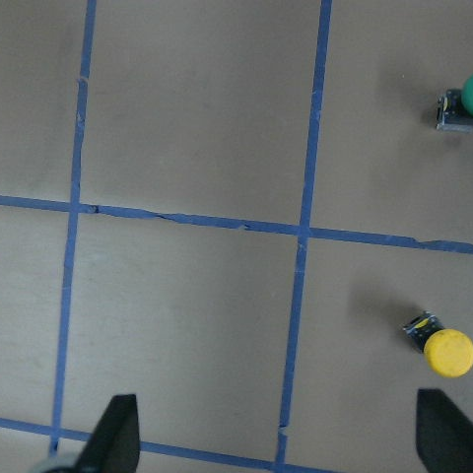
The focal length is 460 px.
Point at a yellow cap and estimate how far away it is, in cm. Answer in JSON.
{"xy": [449, 350], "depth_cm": 36.1}
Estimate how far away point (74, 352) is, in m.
0.48
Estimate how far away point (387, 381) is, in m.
0.44
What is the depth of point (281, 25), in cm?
44.4
